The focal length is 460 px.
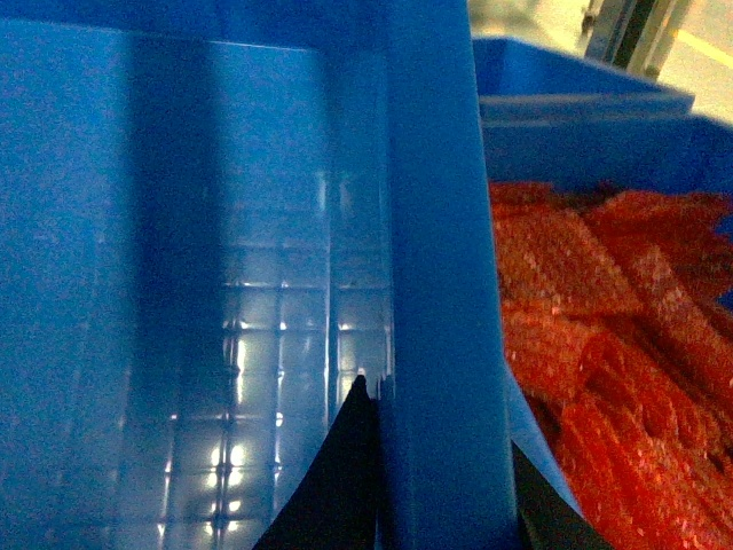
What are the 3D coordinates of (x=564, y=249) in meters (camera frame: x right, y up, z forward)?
(0.167, 0.031, 0.405)

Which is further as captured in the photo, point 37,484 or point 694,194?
point 694,194

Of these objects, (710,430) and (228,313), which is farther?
(710,430)

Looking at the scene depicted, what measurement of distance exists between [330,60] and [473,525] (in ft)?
0.856

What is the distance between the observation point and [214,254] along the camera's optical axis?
0.229 metres

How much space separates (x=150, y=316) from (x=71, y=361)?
0.038 m

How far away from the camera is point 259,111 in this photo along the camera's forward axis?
0.818 ft

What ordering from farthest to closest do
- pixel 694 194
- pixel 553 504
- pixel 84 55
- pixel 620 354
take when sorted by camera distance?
pixel 694 194, pixel 620 354, pixel 84 55, pixel 553 504

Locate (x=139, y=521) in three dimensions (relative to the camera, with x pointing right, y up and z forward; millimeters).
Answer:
(-97, -98, 188)

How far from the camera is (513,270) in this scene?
38.7cm

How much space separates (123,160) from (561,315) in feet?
0.997

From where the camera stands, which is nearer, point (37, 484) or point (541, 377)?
point (37, 484)

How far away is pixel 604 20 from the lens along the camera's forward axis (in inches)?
29.97

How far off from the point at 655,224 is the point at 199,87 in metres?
0.415

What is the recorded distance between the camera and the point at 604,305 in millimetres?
355

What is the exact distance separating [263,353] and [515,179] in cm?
37.5

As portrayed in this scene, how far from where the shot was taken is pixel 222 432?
0.668 feet

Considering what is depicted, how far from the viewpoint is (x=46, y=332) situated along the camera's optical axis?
208mm

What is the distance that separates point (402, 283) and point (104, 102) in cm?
24.1

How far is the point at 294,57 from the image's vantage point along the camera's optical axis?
0.264 metres

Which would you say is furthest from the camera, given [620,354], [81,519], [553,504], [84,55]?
[620,354]

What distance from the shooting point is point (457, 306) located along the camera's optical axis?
2.72 inches

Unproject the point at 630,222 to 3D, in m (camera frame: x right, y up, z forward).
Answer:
(0.242, 0.058, 0.434)
